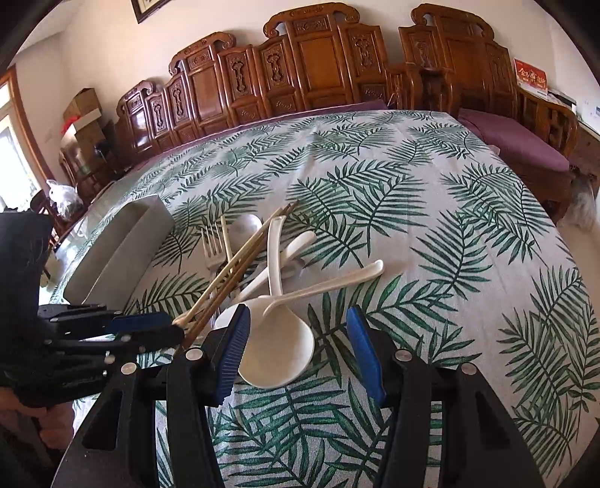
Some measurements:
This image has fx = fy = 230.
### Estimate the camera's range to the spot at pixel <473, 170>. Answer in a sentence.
Measured from the camera, the spot at pixel <473, 170> is 25.5 cm away.

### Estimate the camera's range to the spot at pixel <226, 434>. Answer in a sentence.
Measured from the camera, the spot at pixel <226, 434> is 12.0 cm away.

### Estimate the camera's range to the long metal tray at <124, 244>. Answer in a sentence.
Measured from the camera, the long metal tray at <124, 244> is 23.0 cm away.

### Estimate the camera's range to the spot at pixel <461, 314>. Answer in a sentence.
Measured from the camera, the spot at pixel <461, 314> is 14.1 cm away.

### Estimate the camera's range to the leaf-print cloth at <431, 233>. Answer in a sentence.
Measured from the camera, the leaf-print cloth at <431, 233> is 20.0 cm away.

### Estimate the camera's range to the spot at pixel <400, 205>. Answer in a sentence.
Measured from the camera, the spot at pixel <400, 205> is 23.7 cm away.

